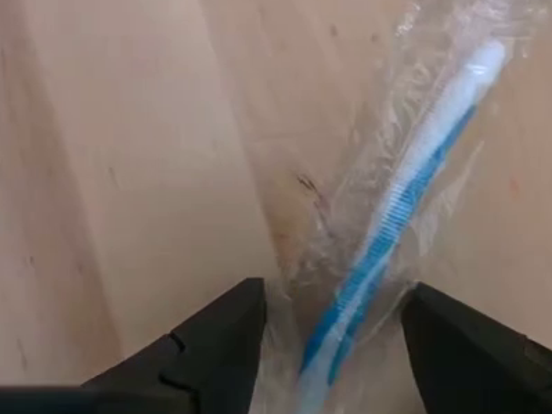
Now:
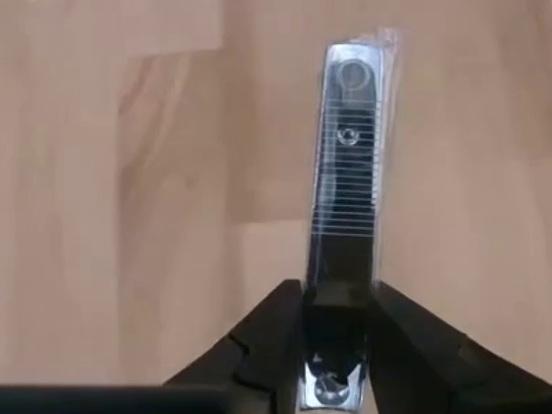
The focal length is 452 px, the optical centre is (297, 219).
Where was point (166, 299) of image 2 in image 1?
out of view
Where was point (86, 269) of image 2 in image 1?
out of view
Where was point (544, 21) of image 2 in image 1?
out of view
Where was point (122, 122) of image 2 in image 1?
out of view
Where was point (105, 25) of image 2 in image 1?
out of view
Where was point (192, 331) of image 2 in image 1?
out of view
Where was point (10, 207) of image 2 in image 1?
out of view
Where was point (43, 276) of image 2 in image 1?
out of view
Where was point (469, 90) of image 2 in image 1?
out of view
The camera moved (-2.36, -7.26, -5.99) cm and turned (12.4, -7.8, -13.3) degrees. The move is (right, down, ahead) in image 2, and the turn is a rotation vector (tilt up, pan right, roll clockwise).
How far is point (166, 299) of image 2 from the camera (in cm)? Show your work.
Match in image 1: out of view, so can't triangulate
Estimated depth ~ 17.7 cm
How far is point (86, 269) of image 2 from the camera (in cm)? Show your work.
Match in image 1: out of view, so can't triangulate
Estimated depth ~ 18.1 cm
